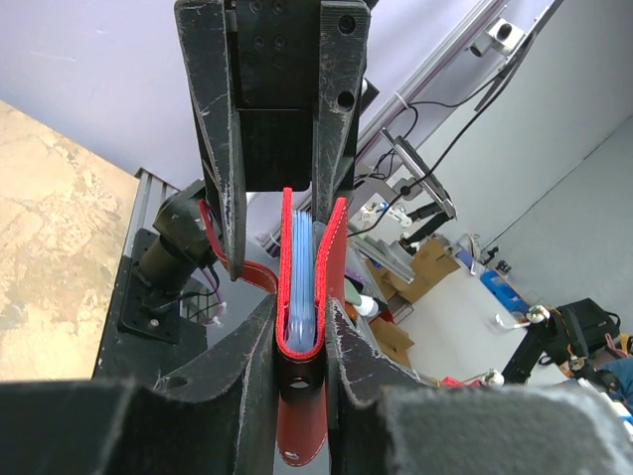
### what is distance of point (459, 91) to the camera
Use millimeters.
About 796 mm from the camera.

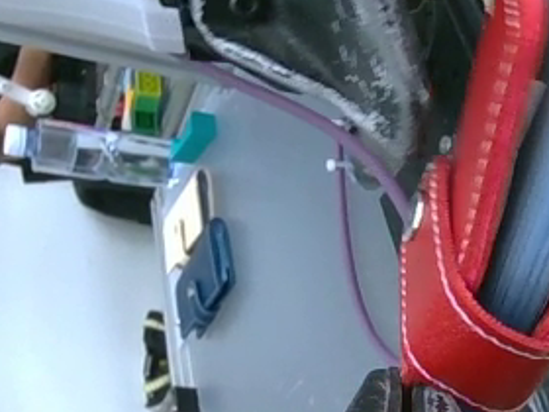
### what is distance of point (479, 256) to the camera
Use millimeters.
About 114 mm from the camera.

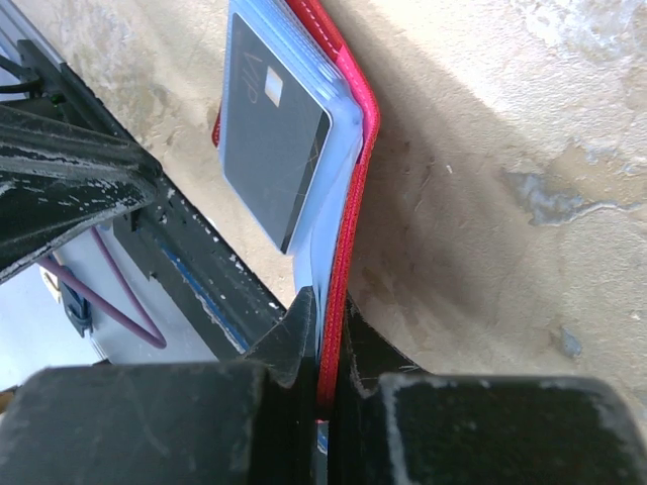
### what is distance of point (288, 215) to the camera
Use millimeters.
About 161 mm from the camera.

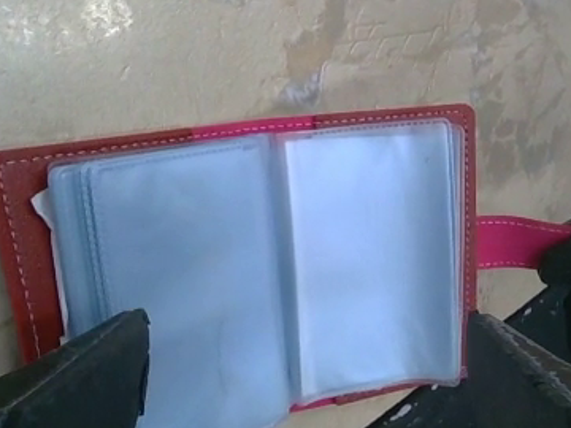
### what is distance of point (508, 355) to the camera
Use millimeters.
About 110 mm from the camera.

